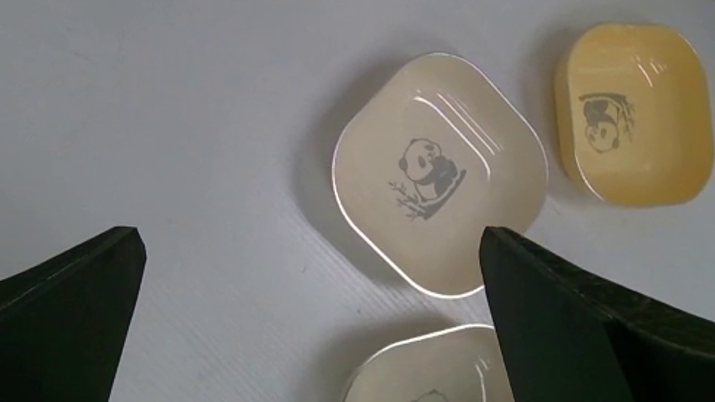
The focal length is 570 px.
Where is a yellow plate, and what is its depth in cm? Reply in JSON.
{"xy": [630, 86], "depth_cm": 46.7}
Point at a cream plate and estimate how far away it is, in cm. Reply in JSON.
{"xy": [439, 161], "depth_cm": 40.7}
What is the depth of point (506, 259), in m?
0.13
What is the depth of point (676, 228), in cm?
47.9
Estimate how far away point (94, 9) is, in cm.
34.0
